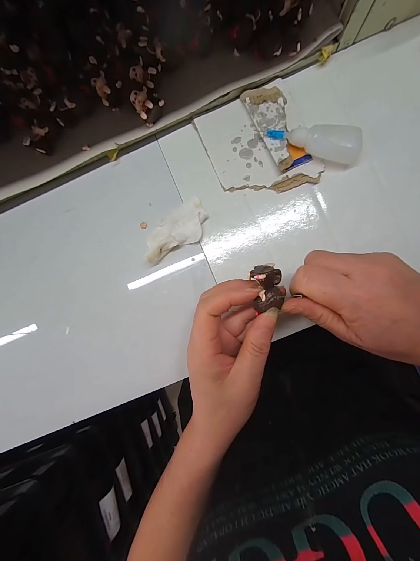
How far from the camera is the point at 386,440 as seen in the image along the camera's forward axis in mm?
188

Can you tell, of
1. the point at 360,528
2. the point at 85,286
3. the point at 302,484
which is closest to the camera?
the point at 360,528

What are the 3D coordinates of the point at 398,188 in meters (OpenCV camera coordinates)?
(0.194, -0.094, 0.250)

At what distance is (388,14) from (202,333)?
1.171 feet

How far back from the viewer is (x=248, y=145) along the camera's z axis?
0.259 m

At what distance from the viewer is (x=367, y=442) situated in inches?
7.50

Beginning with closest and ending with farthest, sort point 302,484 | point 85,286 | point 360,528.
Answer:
point 360,528, point 302,484, point 85,286

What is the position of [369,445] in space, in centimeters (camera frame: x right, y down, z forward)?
(12.3, 12.7, 18.8)

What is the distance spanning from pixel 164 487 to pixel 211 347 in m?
0.164

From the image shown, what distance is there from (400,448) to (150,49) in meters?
0.406

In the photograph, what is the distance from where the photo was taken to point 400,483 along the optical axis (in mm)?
160

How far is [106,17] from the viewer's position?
24.6 centimetres

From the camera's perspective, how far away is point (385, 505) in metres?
0.157

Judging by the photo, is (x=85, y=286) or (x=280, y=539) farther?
(x=85, y=286)

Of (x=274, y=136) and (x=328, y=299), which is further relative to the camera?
(x=274, y=136)

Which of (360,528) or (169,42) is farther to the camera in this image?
(169,42)

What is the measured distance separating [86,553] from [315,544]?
1.481ft

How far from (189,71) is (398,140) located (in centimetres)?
22.7

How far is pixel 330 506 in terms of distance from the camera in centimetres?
17.3

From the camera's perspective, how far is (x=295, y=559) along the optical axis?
0.155 meters

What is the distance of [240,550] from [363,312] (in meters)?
0.185

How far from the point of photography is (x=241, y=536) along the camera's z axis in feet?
0.578

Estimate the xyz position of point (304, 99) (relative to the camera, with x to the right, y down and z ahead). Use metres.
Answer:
(0.100, -0.191, 0.258)
